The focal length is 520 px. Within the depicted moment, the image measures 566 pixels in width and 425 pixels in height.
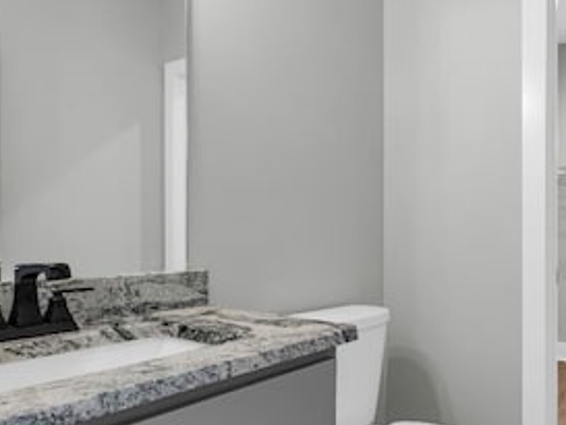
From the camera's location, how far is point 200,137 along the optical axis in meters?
1.49

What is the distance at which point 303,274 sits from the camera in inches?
67.1

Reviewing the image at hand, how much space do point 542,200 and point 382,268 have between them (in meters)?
0.70

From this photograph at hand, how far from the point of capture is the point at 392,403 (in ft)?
6.42

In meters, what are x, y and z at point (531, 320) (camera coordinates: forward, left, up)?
(1.53, -0.81, -0.35)

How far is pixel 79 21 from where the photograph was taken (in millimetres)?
1333

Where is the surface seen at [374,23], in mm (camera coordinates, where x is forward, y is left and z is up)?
(2004, -370, 718)

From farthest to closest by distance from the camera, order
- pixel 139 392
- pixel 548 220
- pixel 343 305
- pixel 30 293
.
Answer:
pixel 343 305 > pixel 548 220 > pixel 30 293 > pixel 139 392

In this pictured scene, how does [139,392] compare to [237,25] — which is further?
[237,25]

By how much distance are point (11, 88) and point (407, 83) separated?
1260 mm

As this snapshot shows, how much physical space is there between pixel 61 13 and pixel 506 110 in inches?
49.4

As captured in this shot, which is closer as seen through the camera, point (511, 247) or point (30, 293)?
point (30, 293)

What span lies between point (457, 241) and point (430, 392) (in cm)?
59

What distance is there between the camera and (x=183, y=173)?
1.46 meters

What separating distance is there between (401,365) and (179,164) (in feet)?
3.65

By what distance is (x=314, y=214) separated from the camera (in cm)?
175

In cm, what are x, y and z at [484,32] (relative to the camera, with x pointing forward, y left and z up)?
(173, -71, 63)

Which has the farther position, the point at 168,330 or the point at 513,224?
the point at 513,224

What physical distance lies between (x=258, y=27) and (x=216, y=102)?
0.28 m

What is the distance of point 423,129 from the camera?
6.23 ft

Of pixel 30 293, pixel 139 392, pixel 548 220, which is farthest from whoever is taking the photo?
pixel 548 220

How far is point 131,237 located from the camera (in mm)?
1377

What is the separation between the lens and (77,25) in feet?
4.36
